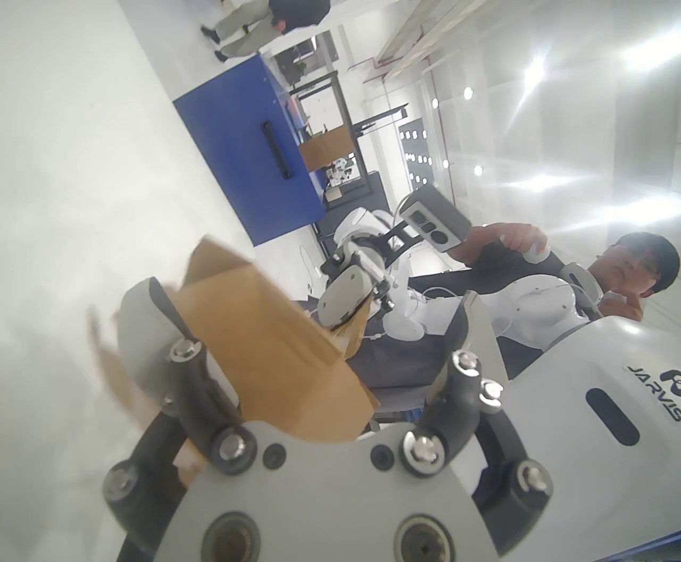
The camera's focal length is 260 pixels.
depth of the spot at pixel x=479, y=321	3.9 inches
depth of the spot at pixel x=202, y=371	3.0 inches
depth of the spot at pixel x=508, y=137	198.0 inches
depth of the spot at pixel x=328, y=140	29.0 inches
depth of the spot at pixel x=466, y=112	229.3 inches
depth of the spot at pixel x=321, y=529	2.0 inches
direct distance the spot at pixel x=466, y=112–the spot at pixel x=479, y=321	301.7 inches
